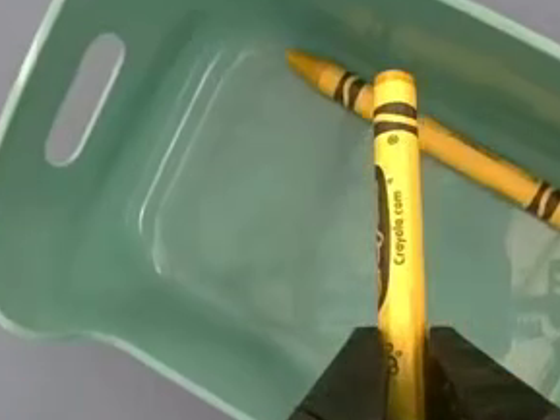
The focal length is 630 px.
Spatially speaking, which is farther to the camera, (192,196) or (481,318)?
(192,196)

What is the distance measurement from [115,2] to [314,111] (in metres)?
0.063

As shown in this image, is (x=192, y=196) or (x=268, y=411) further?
(x=192, y=196)

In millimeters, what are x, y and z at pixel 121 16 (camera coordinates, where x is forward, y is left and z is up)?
(147, 34, 42)

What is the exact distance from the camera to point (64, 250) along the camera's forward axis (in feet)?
0.525

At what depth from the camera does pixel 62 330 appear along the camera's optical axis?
14.9 cm

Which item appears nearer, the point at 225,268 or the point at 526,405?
the point at 526,405

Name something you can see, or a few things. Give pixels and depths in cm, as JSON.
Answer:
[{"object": "green tray", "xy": [37, 244], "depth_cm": 15.4}, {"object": "yellow crayon", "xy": [396, 244], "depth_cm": 10.6}]

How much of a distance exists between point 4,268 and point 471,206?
118 mm

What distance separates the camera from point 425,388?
96 mm

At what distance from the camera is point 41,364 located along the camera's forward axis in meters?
0.206

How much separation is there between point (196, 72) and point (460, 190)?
84 mm

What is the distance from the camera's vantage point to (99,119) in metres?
0.159

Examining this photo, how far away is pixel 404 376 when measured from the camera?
0.319 ft

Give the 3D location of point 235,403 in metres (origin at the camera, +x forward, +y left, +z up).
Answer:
(0.154, 0.011, -0.048)

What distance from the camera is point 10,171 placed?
0.145 metres

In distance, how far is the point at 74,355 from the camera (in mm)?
204

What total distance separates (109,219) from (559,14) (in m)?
0.135
